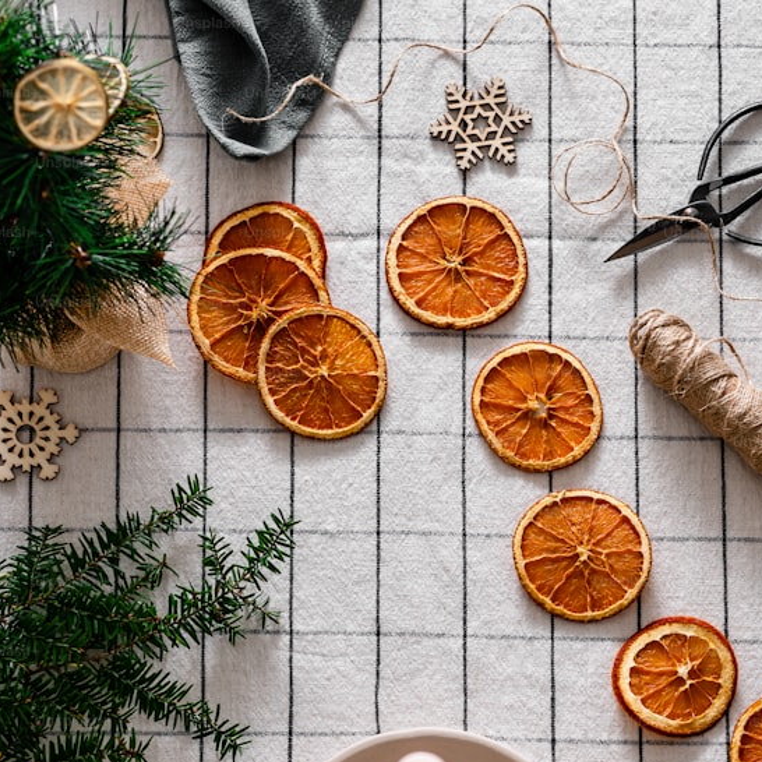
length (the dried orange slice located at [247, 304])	6.5 cm
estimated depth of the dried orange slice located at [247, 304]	89.0 cm
